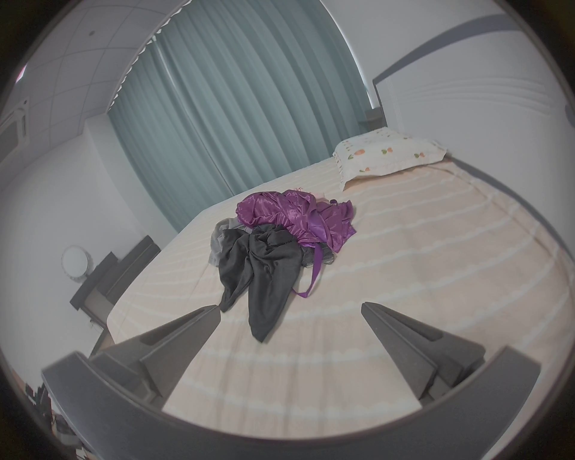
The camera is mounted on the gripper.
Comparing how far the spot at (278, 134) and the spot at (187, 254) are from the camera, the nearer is the spot at (187, 254).
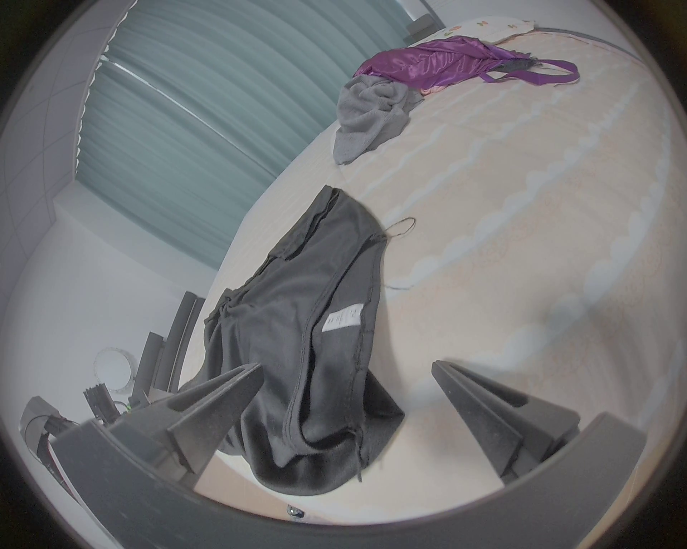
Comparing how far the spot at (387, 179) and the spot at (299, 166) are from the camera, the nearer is the spot at (387, 179).
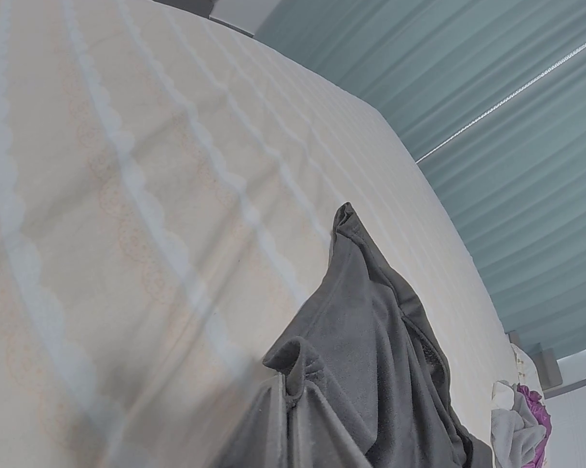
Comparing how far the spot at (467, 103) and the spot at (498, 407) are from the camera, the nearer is the spot at (498, 407).
